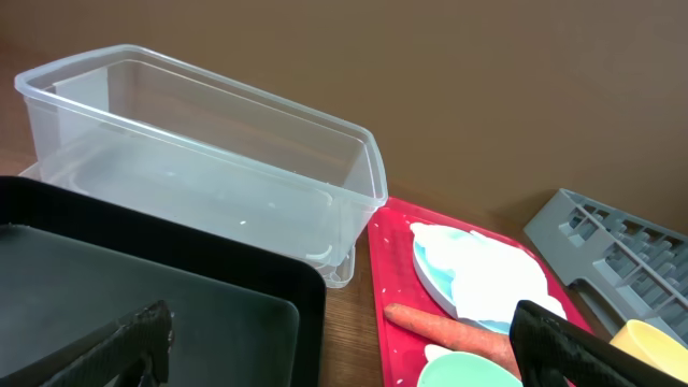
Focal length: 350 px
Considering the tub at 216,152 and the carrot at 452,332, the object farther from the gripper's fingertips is the carrot.
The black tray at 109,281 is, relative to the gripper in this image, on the left.
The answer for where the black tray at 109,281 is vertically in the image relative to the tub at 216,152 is down.
